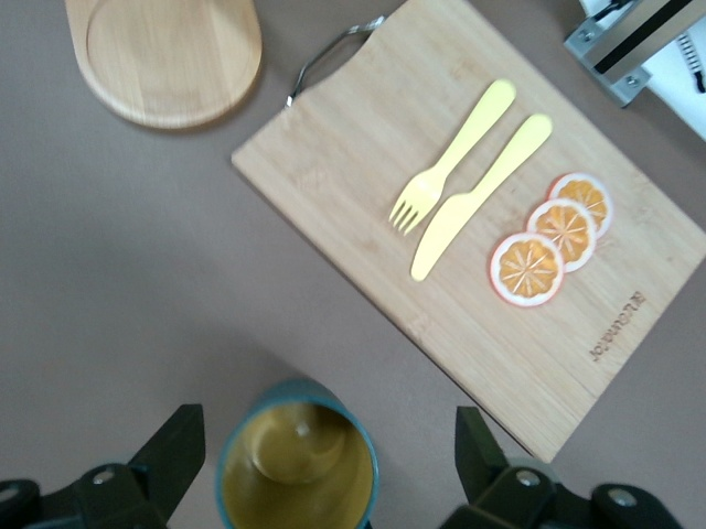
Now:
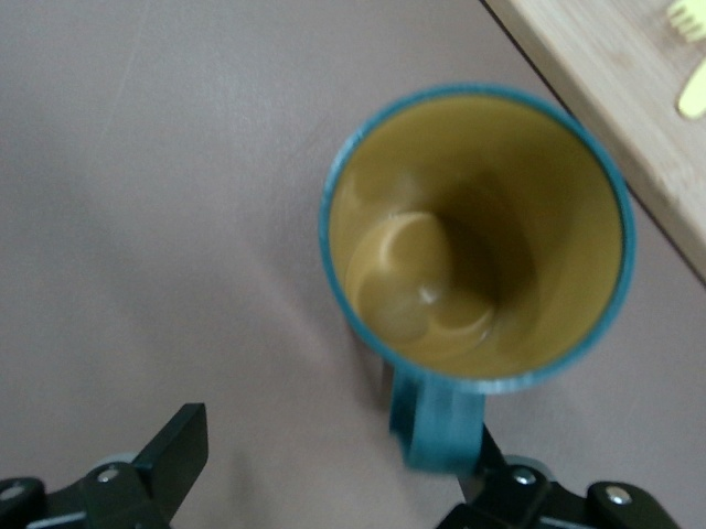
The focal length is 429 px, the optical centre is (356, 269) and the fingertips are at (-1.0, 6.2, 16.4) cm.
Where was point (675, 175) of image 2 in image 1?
[416, 323]
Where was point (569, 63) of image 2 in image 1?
[338, 258]
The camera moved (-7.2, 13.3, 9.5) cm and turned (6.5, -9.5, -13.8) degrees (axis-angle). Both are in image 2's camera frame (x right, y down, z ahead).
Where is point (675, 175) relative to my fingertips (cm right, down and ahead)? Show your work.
In image 1: (416, 323)
Lens distortion: small
Corrected for the turn = (416, 323) rotated by (-6.5, 9.5, 13.8) degrees = (471, 398)
Disparity in y = 398 - 175 = 223 px
Pixels from centre = 398 - 269 = 129 px
Depth = (focal length × move down - pixels from centre × move ahead) / disparity = (429 × 13.3 - 129 × 9.5) / 223 = (5705.7 - 1225.5) / 223 = 4480.2 / 223 = 20.1 cm
Right of the camera ≈ 15.1 cm
Down from the camera ≈ -4.4 cm
From the fingertips = (right, down, depth) - fingertips = (15.1, -4.4, 20.1) - (-1.0, 6.2, 16.4) = (16.1, -10.6, 3.7) cm
Between the fingers? no
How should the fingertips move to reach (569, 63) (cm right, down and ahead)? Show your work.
In image 1: (338, 258)
Lens distortion: small
Corrected for the turn = (338, 258) rotated by (-6.5, 9.5, 13.8) degrees = (406, 311)
Disparity in y = 311 - 63 = 248 px
Pixels from centre = 311 - 269 = 42 px
Depth = (focal length × move down - pixels from centre × move ahead) / disparity = (429 × 13.3 - 42 × 9.5) / 248 = (5705.7 - 399) / 248 = 5306.7 / 248 = 21.4 cm
Right of the camera ≈ 10.8 cm
Down from the camera ≈ -10.4 cm
From the fingertips = (right, down, depth) - fingertips = (10.8, -10.4, 21.4) - (-1.0, 6.2, 16.4) = (11.8, -16.6, 5.0) cm
Between the fingers? no
